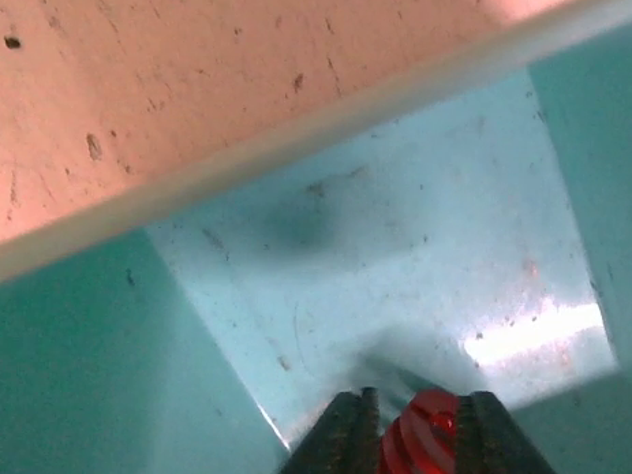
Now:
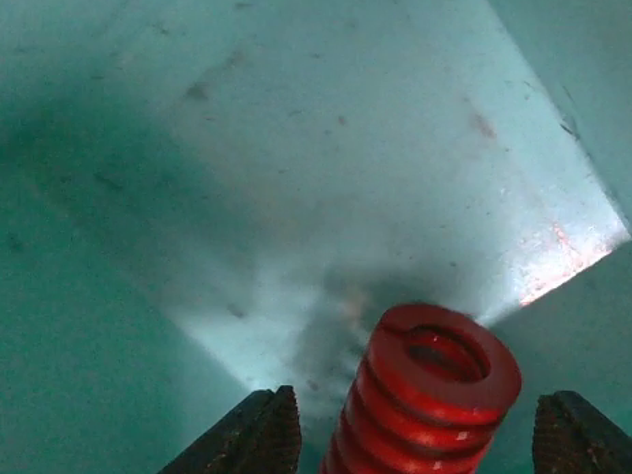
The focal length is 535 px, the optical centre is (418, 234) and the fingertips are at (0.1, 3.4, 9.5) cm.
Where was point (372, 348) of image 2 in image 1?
[401, 422]
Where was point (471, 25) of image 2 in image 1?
[546, 195]
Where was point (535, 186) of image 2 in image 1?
[557, 320]
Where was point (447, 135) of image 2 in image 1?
[502, 269]
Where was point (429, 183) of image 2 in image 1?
[476, 300]
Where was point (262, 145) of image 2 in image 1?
[355, 242]
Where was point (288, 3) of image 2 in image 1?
[413, 143]
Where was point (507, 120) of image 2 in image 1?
[551, 269]
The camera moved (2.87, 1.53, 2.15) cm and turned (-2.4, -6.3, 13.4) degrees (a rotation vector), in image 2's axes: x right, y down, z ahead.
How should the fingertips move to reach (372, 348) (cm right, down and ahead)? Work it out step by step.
In image 1: (401, 422)
Lens distortion: small
Without the rotation = (401, 422) rotated by (2.4, 6.3, -13.4) degrees = (500, 391)
Disparity in x = 500 − 372 = 128 px
Pixels from centre = 500 − 418 = 82 px
Depth = (focal length × move right − pixels from centre × move ahead) ÷ disparity = (535 × 2.87 − 82 × 2.15) ÷ 128 = (1535.45 − 176.3) ÷ 128 = 1359.15 ÷ 128 = 10.6 cm
Right of the camera = (x − centre x) × depth ÷ focal length = (372 − 418) × 10.6 ÷ 535 = -0.9 cm
Down from the camera = (y − centre y) × depth ÷ focal length = (348 − 234) × 10.6 ÷ 535 = 2.3 cm
Offset = (right, down, depth) − fingertips = (-0.9, 2.3, 10.6) − (0.1, 3.4, 9.5) = (-1.0, -1.1, 1.1) cm
Would the fingertips close on that exact spot? maybe
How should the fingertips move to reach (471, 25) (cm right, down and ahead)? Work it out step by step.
In image 1: (546, 195)
Lens distortion: small
Without the rotation = (546, 195) rotated by (2.4, 6.3, -13.4) degrees = (595, 134)
Disparity in x = 595 − 471 = 124 px
Pixels from centre = 595 − 418 = 177 px
Depth = (focal length × move right − pixels from centre × move ahead) ÷ disparity = (535 × 2.87 − 177 × 2.15) ÷ 124 = (1535.45 − 380.55) ÷ 124 = 1154.9 ÷ 124 = 9.3 cm
Right of the camera = (x − centre x) × depth ÷ focal length = (471 − 418) × 9.3 ÷ 535 = 0.9 cm
Down from the camera = (y − centre y) × depth ÷ focal length = (25 − 234) × 9.3 ÷ 535 = -3.6 cm
Offset = (right, down, depth) − fingertips = (0.9, -3.6, 9.3) − (0.1, 3.4, 9.5) = (0.8, -7.0, -0.2) cm
Would the fingertips close on that exact spot? no
